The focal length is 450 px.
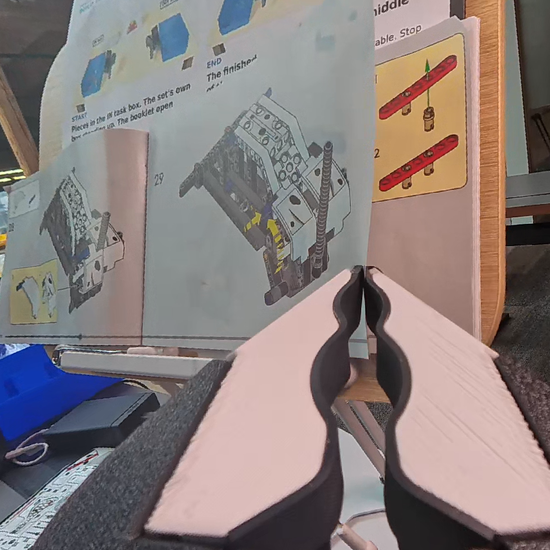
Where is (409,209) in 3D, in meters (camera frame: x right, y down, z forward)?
(0.054, -0.025, 0.174)

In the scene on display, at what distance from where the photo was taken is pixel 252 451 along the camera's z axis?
0.246 ft

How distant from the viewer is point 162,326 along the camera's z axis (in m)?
0.264

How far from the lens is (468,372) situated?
8.5cm

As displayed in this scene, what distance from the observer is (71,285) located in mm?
312

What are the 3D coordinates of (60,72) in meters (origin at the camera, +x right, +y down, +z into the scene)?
(-0.145, -0.140, 0.379)

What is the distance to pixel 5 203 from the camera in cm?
526.7

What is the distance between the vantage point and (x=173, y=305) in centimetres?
26.0

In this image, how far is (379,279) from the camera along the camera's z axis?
12.3 cm

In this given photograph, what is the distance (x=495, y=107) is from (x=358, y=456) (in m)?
0.292

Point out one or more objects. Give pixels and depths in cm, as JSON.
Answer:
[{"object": "stapled paper instruction booklet", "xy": [259, 185], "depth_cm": 22.7}, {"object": "light wooden easel board", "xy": [484, 69], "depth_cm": 16.8}]

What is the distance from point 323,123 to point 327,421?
0.479 feet

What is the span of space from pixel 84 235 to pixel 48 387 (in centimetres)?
42.7

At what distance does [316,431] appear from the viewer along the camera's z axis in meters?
0.077
